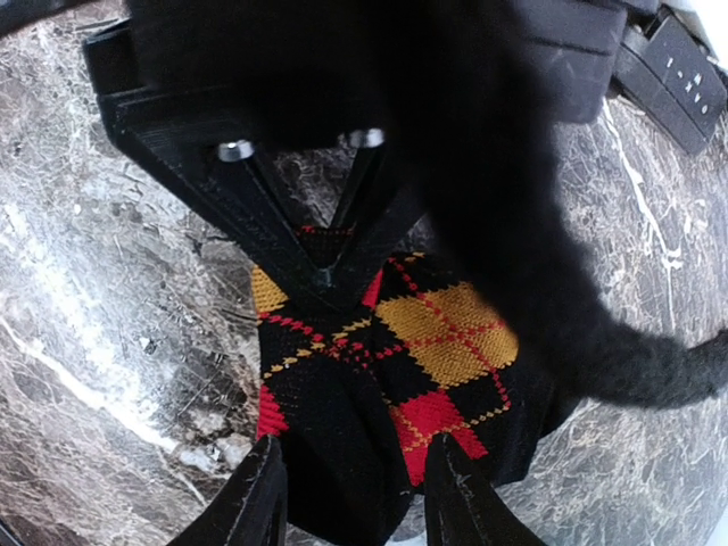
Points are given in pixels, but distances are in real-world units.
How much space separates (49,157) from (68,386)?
7.4 centimetres

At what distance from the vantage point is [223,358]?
0.372ft

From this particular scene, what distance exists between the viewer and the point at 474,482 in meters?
0.068

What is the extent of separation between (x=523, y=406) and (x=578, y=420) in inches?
2.39

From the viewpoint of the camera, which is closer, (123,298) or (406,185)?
(406,185)

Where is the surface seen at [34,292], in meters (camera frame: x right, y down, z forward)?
(-0.101, 0.007, 0.095)

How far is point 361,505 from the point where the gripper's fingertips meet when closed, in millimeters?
13

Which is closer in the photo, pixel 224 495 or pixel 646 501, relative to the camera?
pixel 224 495

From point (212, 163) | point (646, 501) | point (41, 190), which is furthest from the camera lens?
point (646, 501)

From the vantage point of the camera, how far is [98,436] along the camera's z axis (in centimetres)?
9.9

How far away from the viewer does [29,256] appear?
9.5 cm

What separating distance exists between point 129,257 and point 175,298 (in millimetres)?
20

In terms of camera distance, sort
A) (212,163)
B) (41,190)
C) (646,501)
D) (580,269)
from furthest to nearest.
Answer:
(646,501) > (580,269) > (41,190) > (212,163)

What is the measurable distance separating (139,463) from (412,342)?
98mm

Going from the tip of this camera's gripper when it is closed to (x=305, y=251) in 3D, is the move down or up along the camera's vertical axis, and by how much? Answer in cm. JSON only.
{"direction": "up", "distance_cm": 5.7}

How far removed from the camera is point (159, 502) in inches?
4.06

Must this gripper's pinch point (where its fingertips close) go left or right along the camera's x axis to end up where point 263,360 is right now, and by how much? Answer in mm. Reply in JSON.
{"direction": "left", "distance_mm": 26}

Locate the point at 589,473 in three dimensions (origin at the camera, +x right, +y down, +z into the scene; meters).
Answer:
(0.126, 0.107, 0.162)

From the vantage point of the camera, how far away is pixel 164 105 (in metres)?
0.047

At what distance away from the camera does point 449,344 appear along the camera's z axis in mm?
119

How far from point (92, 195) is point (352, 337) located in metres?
0.092

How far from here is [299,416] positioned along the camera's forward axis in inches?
3.81

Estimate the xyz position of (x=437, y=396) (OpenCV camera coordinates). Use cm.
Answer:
(2.7, 4.0, 11.9)

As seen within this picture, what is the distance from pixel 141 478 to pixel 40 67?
0.484ft

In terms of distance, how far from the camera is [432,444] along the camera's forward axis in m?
0.086

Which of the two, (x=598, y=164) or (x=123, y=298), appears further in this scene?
(x=598, y=164)

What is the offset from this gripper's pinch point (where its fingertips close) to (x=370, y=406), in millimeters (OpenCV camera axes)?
(4, -15, 9)
